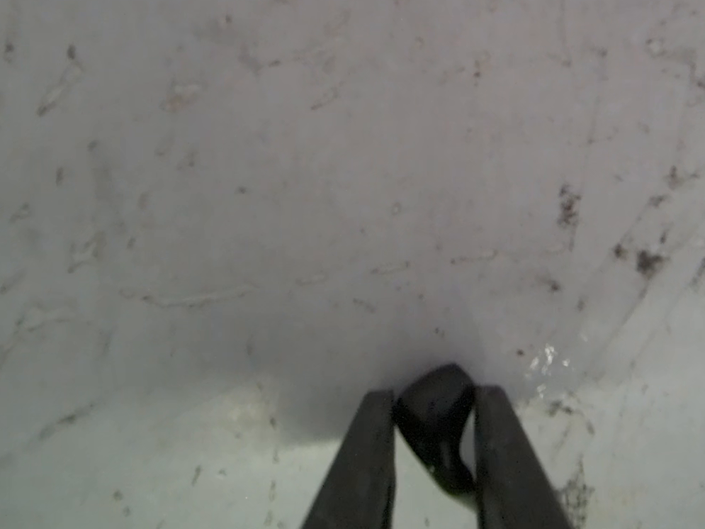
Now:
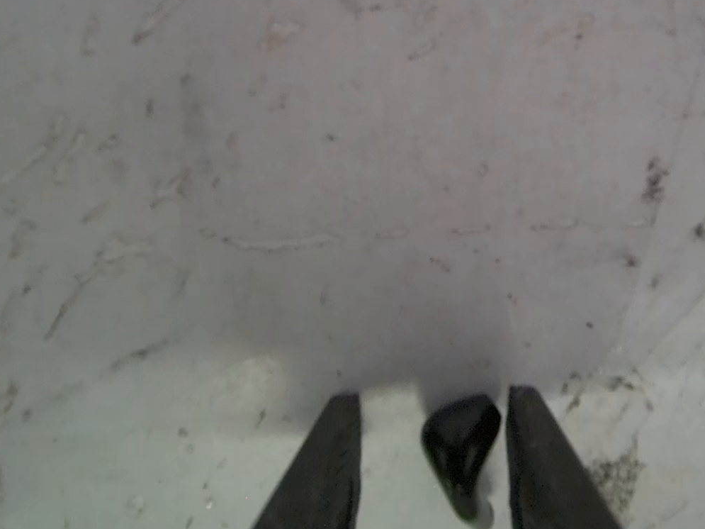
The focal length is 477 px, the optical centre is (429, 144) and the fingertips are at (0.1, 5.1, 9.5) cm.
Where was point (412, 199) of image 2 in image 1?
[329, 243]
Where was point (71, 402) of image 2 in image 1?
[0, 474]
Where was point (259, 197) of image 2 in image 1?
[176, 253]
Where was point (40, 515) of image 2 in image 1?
out of view
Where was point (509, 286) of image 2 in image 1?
[435, 320]
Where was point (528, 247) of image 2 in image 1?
[450, 281]
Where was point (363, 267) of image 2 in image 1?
[287, 314]
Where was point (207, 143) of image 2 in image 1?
[120, 205]
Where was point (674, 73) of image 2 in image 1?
[574, 102]
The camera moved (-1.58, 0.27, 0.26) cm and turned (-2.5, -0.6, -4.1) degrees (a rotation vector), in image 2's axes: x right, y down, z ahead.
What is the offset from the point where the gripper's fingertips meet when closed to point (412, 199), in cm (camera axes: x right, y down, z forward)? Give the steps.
Match in image 1: (329, 243)
Lens distortion: small
With the camera's turn undone = (329, 243) rotated by (2.5, 0.6, 4.1) degrees = (329, 214)
Parallax in x = 329 - 412 = -83 px
Pixels from centre = 329 - 429 = -100 px
Depth = (focal length * move right - pixels from centre * move ahead) / parallax = (477 * (-1.58) - (-100) * 0.26) / (-83) = (-753.66 - (-26)) / (-83) = -727.66 / (-83) = 8.8 cm
Right of the camera = (x - centre x) * depth / focal length = (412 - 429) * 8.8 / 477 = -0.3 cm
Down from the camera = (y - centre y) * depth / focal length = (199 - 144) * 8.8 / 477 = 1.0 cm
From the fingertips = (right, down, depth) - fingertips = (-0.3, 1.0, 8.8) - (0.1, 5.1, 9.5) = (-0.4, -4.1, -0.7) cm
Between the fingers? no
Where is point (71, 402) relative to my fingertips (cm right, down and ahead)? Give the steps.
Match in image 1: (0, 474)
Lens distortion: small
With the camera's turn undone = (0, 474) rotated by (2.5, 0.6, 4.1) degrees = (-1, 411)
Parallax in x = -1 - 71 = -72 px
Pixels from centre = -1 - 429 = -430 px
Depth = (focal length * move right - pixels from centre * move ahead) / parallax = (477 * (-1.58) - (-430) * 0.26) / (-72) = (-753.66 - (-111.8)) / (-72) = -641.86 / (-72) = 8.9 cm
Right of the camera: about -6.7 cm
Down from the camera: about 4.5 cm
From the fingertips = (right, down, depth) - fingertips = (-6.7, 4.5, 8.9) - (0.1, 5.1, 9.5) = (-6.8, -0.6, -0.6) cm
Between the fingers? no
